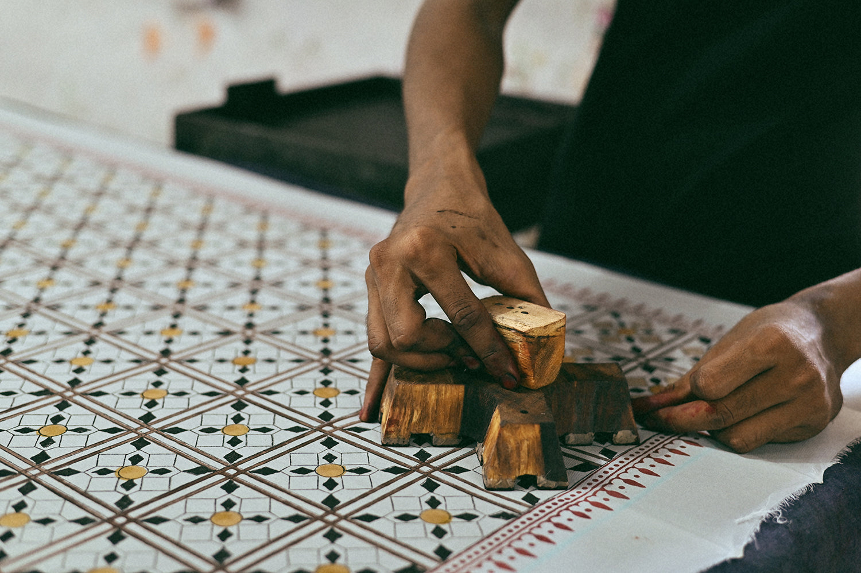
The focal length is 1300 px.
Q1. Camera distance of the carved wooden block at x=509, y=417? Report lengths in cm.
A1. About 79 centimetres

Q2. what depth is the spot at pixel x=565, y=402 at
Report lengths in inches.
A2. About 33 inches

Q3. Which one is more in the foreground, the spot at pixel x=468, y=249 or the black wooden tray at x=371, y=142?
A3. The spot at pixel x=468, y=249

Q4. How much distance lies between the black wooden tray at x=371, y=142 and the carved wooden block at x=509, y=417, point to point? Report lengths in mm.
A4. About 819 millimetres

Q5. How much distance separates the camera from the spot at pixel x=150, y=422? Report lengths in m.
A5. About 0.85 metres

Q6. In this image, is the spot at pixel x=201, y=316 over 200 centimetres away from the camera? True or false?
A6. False

